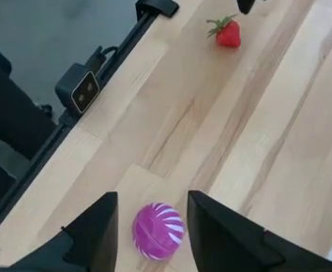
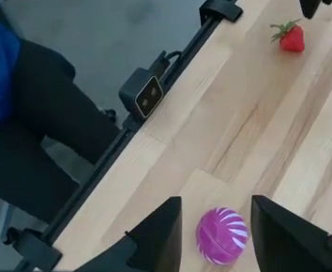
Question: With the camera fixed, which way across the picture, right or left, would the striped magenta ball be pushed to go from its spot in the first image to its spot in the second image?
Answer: Right

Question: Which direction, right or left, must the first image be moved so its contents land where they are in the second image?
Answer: Right

